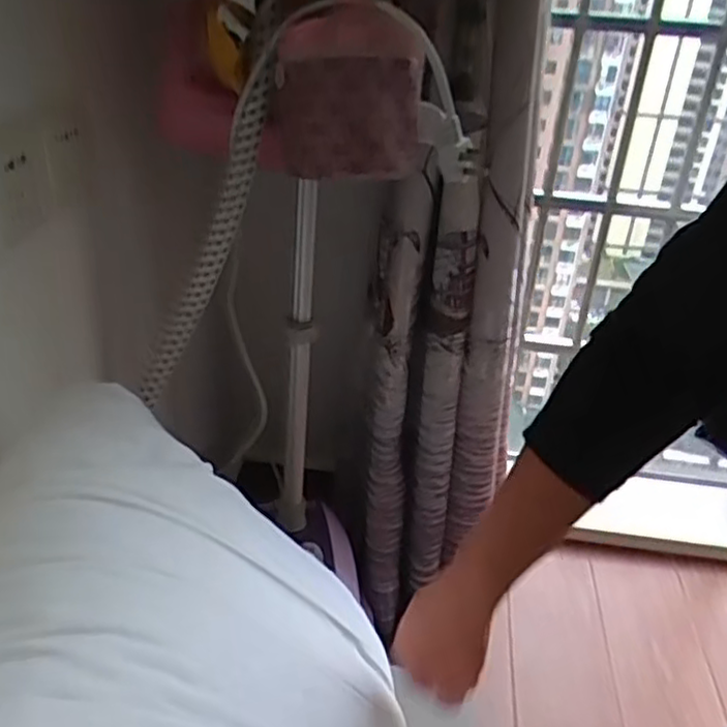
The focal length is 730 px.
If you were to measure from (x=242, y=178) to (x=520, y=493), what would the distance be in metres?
0.385

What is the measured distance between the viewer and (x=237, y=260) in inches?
29.12

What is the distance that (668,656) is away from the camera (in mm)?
1168

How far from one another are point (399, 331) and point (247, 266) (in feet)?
0.708

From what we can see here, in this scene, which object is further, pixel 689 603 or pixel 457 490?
pixel 689 603

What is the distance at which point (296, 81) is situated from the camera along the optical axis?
59.0 centimetres

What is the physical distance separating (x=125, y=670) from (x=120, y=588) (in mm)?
50

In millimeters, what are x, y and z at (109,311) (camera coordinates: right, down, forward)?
(-251, -51, 714)

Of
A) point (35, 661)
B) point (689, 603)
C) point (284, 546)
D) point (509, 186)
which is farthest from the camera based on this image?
point (689, 603)

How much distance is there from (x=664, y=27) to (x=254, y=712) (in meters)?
1.080

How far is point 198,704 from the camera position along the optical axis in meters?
0.361

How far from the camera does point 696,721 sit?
1.051 meters

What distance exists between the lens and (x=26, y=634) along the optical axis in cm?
34.5

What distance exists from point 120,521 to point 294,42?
39.5cm

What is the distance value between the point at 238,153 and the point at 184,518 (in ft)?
1.143

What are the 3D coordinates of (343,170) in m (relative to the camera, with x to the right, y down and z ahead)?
(-0.016, -0.157, 0.593)

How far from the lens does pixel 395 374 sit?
3.016 feet

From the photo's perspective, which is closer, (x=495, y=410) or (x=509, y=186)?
(x=509, y=186)

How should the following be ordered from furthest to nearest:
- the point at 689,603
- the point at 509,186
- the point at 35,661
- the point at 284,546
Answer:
the point at 689,603 → the point at 509,186 → the point at 284,546 → the point at 35,661

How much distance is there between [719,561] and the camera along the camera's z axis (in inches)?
50.79

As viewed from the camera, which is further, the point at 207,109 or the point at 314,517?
the point at 314,517

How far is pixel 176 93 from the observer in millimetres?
623

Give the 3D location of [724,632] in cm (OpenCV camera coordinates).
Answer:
(59.1, 44.1, 122.2)
